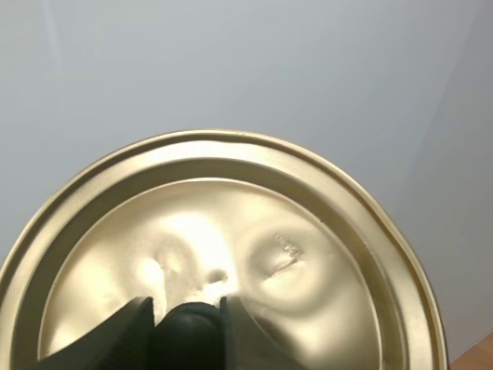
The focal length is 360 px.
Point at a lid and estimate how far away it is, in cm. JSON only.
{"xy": [207, 217], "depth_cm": 14.5}
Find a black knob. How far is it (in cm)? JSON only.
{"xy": [187, 342], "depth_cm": 10.9}
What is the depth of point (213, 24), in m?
0.39
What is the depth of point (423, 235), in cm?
54.2
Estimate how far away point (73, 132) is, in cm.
38.2
